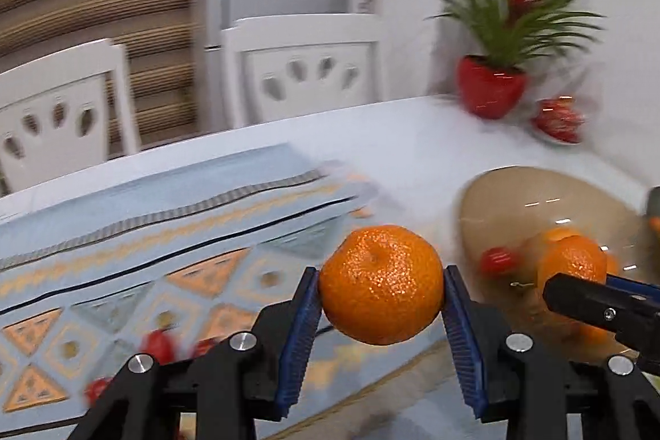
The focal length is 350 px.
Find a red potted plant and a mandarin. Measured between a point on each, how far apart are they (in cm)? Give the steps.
Red potted plant: pixel (516, 23), depth: about 57.9 cm
Mandarin: pixel (380, 286), depth: about 10.2 cm
Gap across the image: about 43.2 cm
Depth gap = 57.9 - 10.2 = 47.7 cm
Straight-line distance = sqrt(gap across the image^2 + depth gap^2) = sqrt(43.2^2 + 47.7^2) = 64.4 cm
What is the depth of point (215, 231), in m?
0.323
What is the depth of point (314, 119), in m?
0.603
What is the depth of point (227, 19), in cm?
91.6
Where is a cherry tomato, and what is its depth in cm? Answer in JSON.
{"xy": [158, 345], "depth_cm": 19.9}
